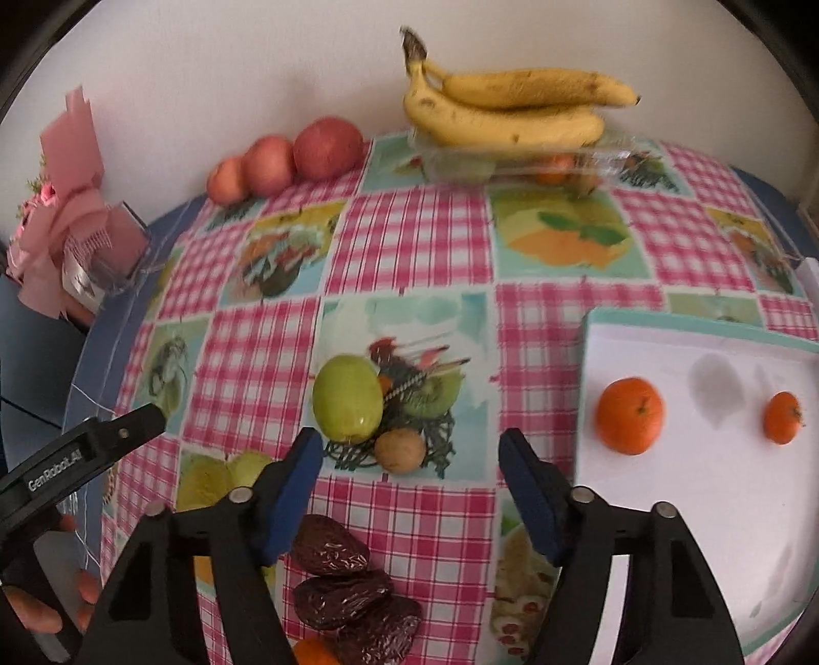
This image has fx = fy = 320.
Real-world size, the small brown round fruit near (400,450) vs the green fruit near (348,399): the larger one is the green fruit.
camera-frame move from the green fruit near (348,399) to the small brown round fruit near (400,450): 2.6 cm to the right, 2.5 cm down and 0.5 cm back
